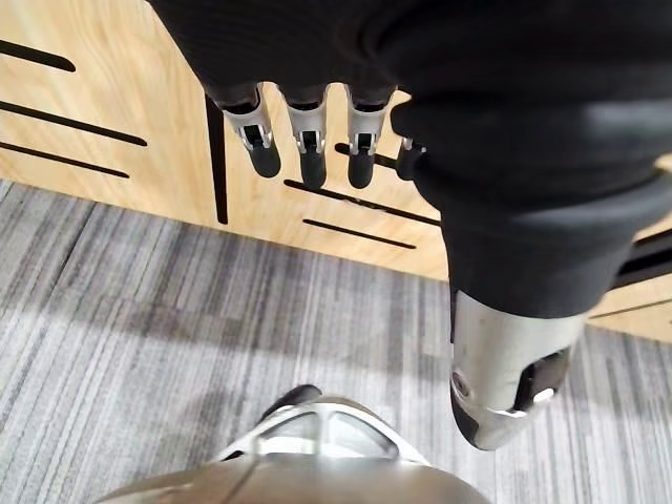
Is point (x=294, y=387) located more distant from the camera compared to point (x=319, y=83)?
yes
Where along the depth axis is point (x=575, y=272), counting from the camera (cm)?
approx. 7.1 centimeters
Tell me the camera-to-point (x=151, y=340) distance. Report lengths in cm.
approx. 62.7 centimeters
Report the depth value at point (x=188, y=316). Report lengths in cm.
approx. 65.9 centimeters
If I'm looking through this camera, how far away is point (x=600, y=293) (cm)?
approx. 7.6 centimeters
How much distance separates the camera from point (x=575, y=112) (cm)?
approx. 5.1 centimeters
